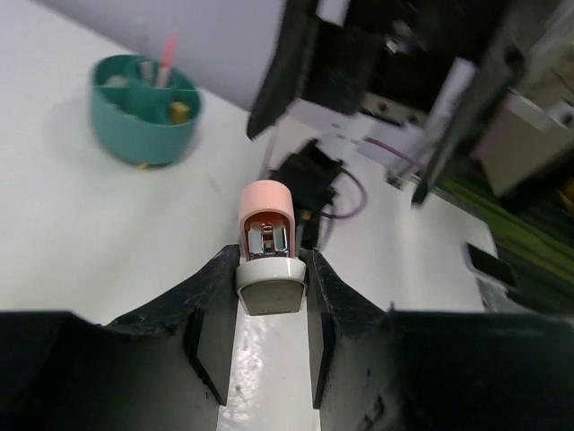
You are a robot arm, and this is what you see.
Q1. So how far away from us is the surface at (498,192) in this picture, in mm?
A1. 3389

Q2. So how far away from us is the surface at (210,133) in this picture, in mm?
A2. 633

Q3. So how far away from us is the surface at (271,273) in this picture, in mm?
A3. 113

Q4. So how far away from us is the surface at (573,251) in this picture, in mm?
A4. 3457

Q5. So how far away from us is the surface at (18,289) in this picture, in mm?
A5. 356

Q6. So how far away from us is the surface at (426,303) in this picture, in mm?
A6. 630

